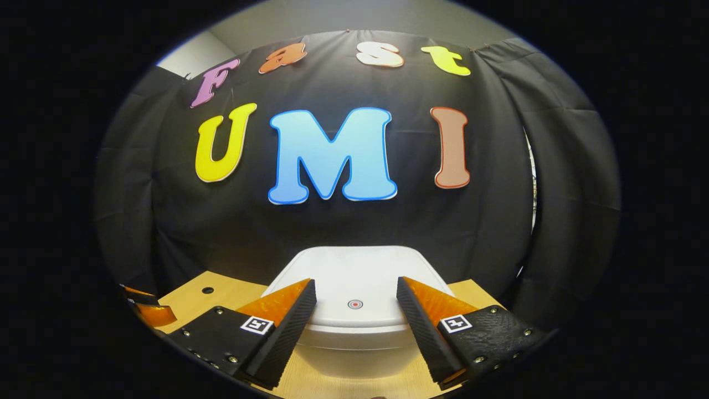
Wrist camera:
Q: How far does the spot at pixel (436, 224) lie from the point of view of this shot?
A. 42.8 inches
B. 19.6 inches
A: B
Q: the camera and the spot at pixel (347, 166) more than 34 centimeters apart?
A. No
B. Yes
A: B
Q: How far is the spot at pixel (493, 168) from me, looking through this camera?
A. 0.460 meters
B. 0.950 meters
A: A
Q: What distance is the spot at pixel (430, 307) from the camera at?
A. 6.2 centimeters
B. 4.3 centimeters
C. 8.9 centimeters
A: C
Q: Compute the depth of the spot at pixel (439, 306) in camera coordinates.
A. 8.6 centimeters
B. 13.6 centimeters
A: A
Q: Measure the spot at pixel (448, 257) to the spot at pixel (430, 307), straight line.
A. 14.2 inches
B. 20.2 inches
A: B
